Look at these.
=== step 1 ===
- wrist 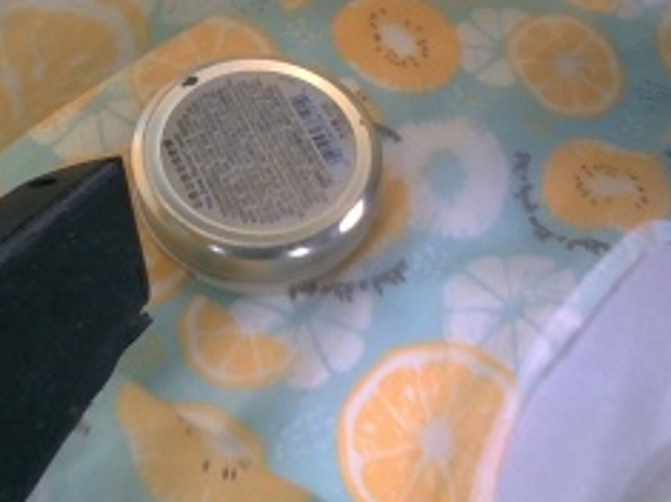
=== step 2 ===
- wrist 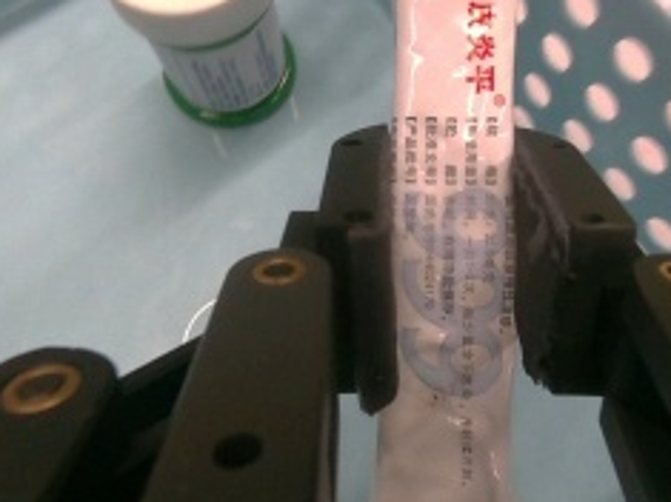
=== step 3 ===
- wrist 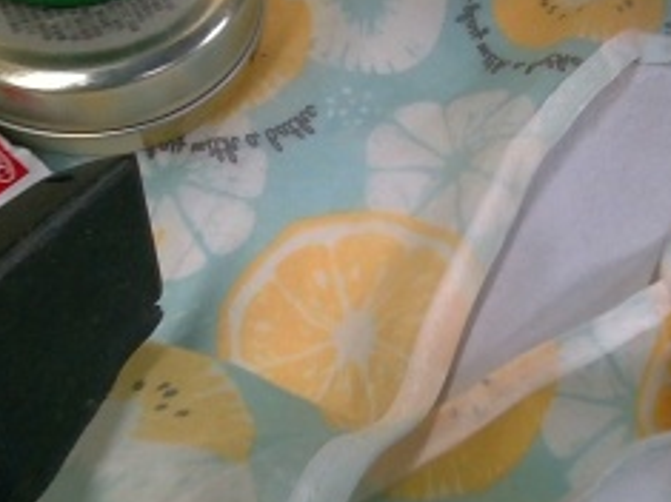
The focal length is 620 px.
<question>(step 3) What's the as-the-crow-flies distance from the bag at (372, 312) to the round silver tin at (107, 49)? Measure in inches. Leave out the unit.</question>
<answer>2.7</answer>
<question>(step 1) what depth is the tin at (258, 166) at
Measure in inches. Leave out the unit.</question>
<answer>6.8</answer>
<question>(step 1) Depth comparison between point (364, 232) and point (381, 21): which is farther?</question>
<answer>point (381, 21)</answer>
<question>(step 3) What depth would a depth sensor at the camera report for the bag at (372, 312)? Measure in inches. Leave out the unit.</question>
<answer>4.8</answer>
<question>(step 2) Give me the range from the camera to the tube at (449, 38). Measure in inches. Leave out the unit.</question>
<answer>3.3</answer>
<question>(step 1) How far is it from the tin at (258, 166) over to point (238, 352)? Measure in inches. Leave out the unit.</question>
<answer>2.0</answer>
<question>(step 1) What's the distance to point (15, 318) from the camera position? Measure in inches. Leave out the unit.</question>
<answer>2.6</answer>
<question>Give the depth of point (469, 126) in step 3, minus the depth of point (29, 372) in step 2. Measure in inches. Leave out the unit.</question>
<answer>2.6</answer>
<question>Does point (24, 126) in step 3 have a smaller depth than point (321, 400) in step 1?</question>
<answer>yes</answer>
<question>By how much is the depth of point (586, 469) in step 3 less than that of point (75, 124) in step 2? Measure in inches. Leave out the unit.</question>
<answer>3.1</answer>
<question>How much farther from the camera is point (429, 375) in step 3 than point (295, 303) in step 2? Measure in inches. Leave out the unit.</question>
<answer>1.8</answer>
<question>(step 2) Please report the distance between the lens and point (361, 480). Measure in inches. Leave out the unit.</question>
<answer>6.3</answer>
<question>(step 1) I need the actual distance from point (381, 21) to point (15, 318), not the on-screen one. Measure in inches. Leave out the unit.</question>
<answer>7.7</answer>
